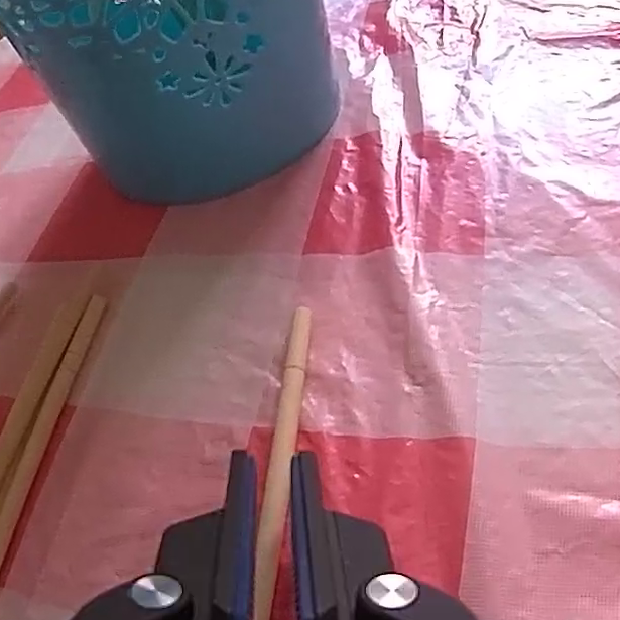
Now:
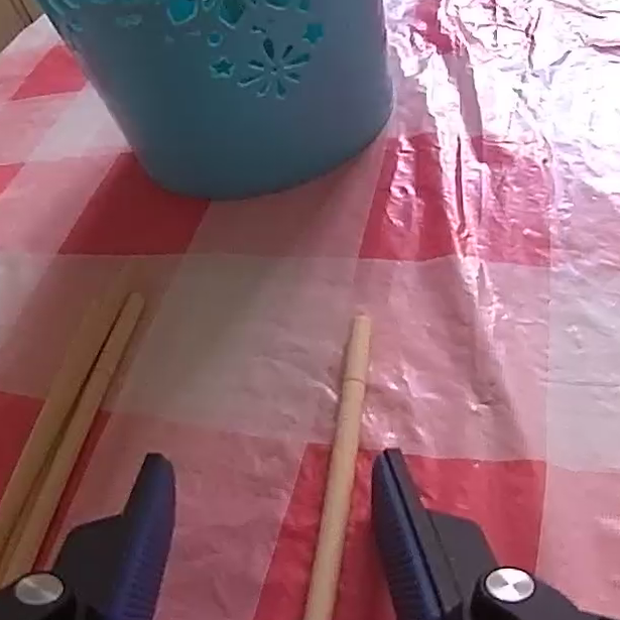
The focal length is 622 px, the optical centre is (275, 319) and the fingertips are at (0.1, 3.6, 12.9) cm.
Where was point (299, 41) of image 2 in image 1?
[240, 52]
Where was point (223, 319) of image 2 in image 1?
[178, 316]
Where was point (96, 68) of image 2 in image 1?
[53, 85]
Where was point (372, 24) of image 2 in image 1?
[313, 32]
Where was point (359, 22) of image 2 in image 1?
[299, 31]
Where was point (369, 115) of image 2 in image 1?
[315, 117]
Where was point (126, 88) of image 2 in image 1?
[82, 103]
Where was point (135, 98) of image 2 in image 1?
[91, 112]
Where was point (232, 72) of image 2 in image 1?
[177, 84]
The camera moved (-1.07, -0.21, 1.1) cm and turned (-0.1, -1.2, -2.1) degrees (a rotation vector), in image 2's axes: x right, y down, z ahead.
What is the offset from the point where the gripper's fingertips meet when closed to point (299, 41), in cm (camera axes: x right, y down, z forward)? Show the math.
Match in image 1: (240, 52)
Lens distortion: too large to triangulate
Depth ≈ 16.0 cm
Right of the camera ≈ 0.7 cm
Down from the camera ≈ -7.7 cm
Offset = (right, down, depth) − fingertips = (0.7, -7.7, 16.0) − (0.1, 3.6, 12.9) = (0.6, -11.3, 3.1) cm
Between the fingers? no
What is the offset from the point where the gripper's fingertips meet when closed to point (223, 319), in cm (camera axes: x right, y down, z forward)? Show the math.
Match in image 1: (178, 316)
Lens distortion: small
With the camera's turn undone = (178, 316) rotated by (0.1, 1.2, 2.1) degrees = (191, 312)
Disparity in x = 191 − 223 = -32 px
Pixels from centre = 191 − 275 = -84 px
Depth = (focal length × move right − pixels from centre × move ahead) ÷ disparity = (622 × (-1.07) − (-84) × 1.1) ÷ (-32) = (-665.54 − (-92.4)) ÷ (-32) = -573.14 ÷ (-32) = 17.9 cm
Right of the camera = (x − centre x) × depth ÷ focal length = (223 − 275) × 17.9 ÷ 622 = -1.5 cm
Down from the camera = (y − centre y) × depth ÷ focal length = (319 − 319) × 17.9 ÷ 622 = 0.0 cm
Offset = (right, down, depth) − fingertips = (-1.5, 0.0, 17.9) − (0.1, 3.6, 12.9) = (-1.6, -3.6, 5.0) cm
Between the fingers? no
